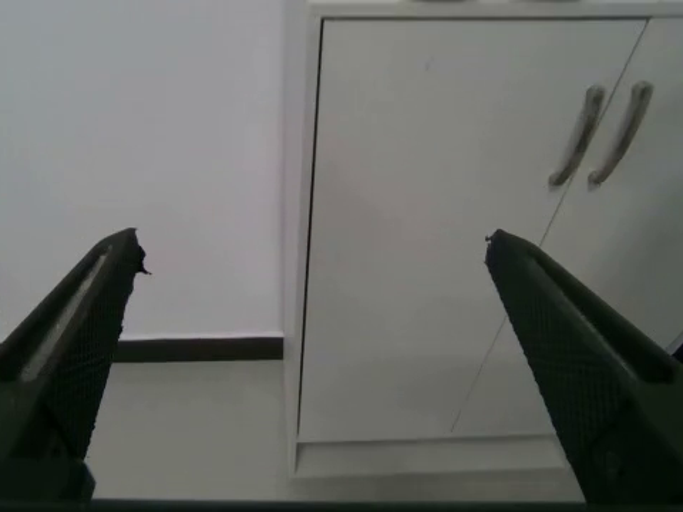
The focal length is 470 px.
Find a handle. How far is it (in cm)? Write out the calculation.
Position in the image: (642, 90)
Endpoints: (597, 185), (647, 83)
Apparent size = sqrt((647 - 597)^2 + (185 - 83)^2) = 114 px
Real size ≈ 10.0 cm
Distance from the camera = focal length * real size / apparent size = 470 * 10.0 / 114 = 41.2 cm
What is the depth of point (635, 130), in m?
0.426
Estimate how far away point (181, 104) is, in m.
0.701
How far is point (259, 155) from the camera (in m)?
0.756
